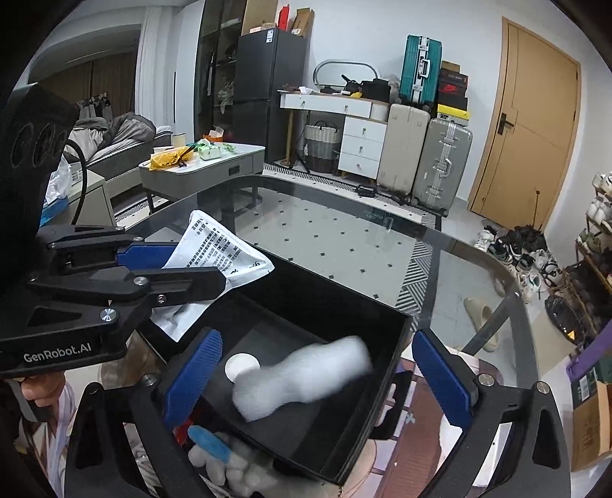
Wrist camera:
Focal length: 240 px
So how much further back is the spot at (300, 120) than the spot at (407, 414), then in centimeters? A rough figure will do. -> In this image, the spot at (300, 120) is behind the spot at (407, 414) by roughly 192 cm.
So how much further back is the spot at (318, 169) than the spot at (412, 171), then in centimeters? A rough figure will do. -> In this image, the spot at (318, 169) is behind the spot at (412, 171) by roughly 44 cm.
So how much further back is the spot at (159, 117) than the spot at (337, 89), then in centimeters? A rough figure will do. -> In this image, the spot at (159, 117) is behind the spot at (337, 89) by roughly 73 cm.
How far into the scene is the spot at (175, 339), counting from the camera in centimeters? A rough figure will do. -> In this image, the depth of the spot at (175, 339) is roughly 11 cm.
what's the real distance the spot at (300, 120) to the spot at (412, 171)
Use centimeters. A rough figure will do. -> The Euclidean distance from the spot at (300, 120) to the spot at (412, 171) measures 127 cm.
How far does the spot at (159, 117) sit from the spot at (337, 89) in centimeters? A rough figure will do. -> Going straight from the spot at (337, 89) to the spot at (159, 117) covers 269 cm.
